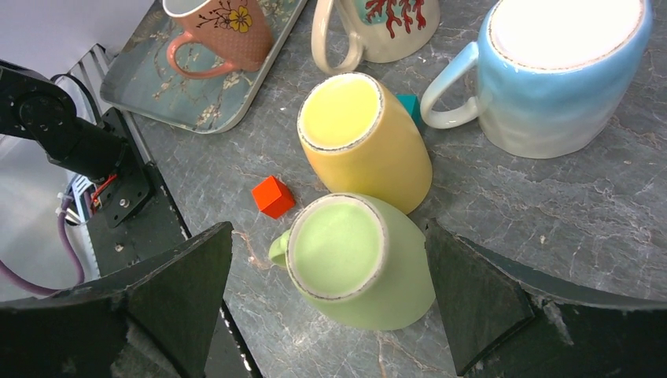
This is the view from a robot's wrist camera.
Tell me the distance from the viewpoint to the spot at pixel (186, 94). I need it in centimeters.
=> 43.8 cm
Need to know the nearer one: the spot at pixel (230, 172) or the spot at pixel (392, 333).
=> the spot at pixel (392, 333)
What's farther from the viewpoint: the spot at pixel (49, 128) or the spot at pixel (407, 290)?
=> the spot at pixel (49, 128)
